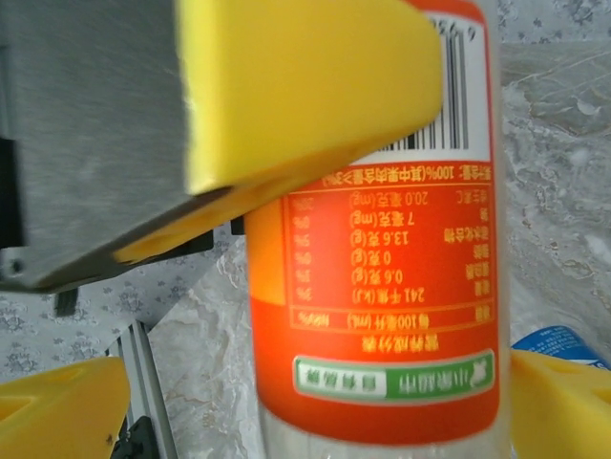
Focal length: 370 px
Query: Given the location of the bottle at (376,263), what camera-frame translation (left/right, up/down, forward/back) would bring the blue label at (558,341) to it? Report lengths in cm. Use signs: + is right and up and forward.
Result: (-14.9, 6.6, -17.5)
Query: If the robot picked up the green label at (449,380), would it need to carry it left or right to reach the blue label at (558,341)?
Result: right
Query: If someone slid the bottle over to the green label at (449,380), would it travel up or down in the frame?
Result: down
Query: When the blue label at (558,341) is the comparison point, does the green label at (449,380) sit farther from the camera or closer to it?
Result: closer
